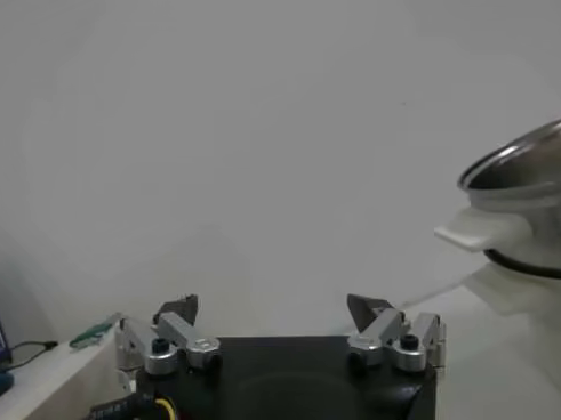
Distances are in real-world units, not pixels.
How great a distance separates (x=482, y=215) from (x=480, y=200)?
1.3cm

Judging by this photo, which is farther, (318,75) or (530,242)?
(318,75)

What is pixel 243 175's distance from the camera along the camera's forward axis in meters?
0.675

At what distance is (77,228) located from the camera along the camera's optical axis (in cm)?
71.0

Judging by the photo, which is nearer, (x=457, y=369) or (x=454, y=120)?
(x=457, y=369)

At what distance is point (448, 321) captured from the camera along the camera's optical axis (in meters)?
0.578

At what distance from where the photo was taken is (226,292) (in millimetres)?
702

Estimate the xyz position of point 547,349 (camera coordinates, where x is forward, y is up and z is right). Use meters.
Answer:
(0.356, -0.128, 0.243)

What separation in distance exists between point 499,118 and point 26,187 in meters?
0.873

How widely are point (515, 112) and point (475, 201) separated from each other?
39.1 cm

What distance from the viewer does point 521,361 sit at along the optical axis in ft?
1.424

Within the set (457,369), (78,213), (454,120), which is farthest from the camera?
(78,213)

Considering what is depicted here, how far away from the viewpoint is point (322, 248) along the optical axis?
0.680 metres

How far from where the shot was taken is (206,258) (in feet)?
2.287

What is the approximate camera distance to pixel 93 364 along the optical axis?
753mm

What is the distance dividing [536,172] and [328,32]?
38.3 centimetres

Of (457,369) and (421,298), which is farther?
(421,298)

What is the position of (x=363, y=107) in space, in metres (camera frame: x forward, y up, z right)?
(0.648, 0.173, 0.140)

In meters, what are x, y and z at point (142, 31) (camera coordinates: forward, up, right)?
(0.659, 0.321, -0.250)

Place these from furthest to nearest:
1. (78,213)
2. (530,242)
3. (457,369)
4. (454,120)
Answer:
(78,213), (454,120), (457,369), (530,242)

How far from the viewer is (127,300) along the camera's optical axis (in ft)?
2.359

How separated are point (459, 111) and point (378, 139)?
0.137 metres

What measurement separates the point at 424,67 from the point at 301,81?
203 millimetres
